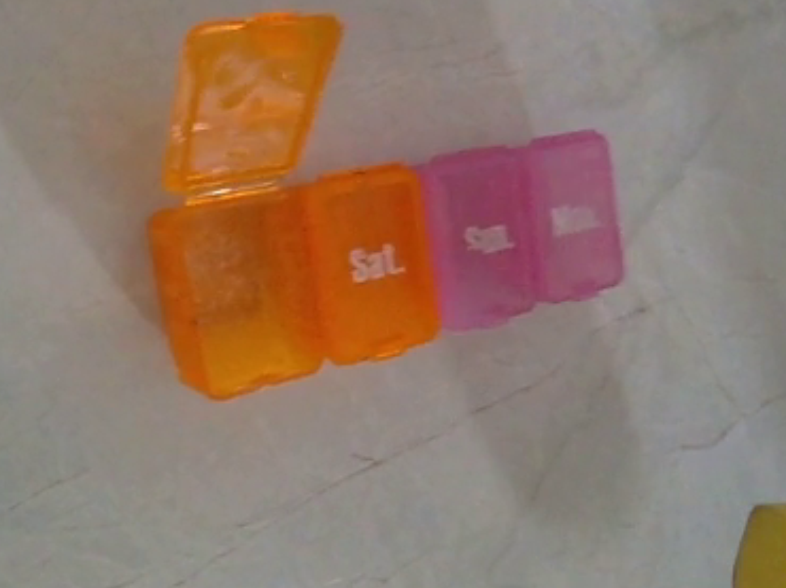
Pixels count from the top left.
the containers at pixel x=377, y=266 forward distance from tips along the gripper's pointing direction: 8.7 cm
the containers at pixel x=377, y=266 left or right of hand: right
